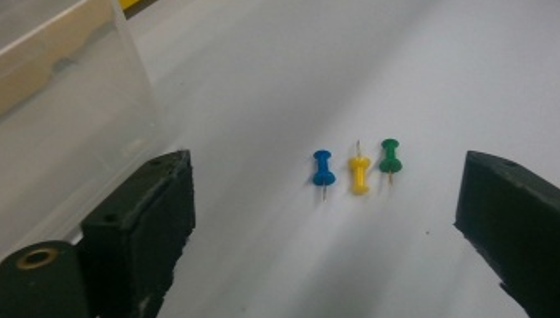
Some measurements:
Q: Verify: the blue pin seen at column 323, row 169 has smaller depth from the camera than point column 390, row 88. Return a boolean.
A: true
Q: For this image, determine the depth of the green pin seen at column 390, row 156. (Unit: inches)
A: 5.9 in
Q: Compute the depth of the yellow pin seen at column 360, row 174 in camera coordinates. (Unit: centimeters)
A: 14.6 cm
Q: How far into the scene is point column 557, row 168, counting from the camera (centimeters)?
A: 15.2 cm
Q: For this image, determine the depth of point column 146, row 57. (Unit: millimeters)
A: 184 mm
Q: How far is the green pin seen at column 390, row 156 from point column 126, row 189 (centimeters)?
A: 10.9 cm
